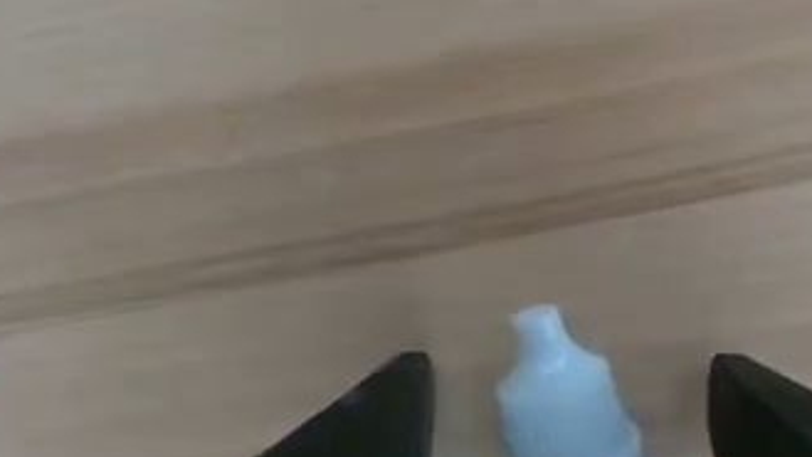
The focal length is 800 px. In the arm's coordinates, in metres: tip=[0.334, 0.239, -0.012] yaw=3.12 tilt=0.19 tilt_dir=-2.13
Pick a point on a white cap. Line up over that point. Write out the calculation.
White cap: pixel (573, 448)
Going straight down, the gripper lands at: (550, 399)
Gap right in the picture ≈ -0.001 m
Gap up in the picture ≈ 0.001 m
Picture right, in the arm's axes = (cos(yaw), sin(yaw)) = (cos(3.12), sin(3.12)) = (-1.000, 0.022)
Picture up, in the arm's axes = (-sin(yaw), cos(yaw)) = (-0.022, -1.000)
Move = gap right × picture right + gap up × picture up = -0.001 × (-1.000, 0.022) + 0.001 × (-0.022, -1.000) = (0.001, -0.001) m
Target = tip + move = (0.334, 0.239) + (0.001, -0.001) = (0.335, 0.238) m
Distance to move = √(0.001² + (-0.001)²) = 0.001 m
Lined up before the move (within 0.02 m)? 0.001 < 0.02, so yes
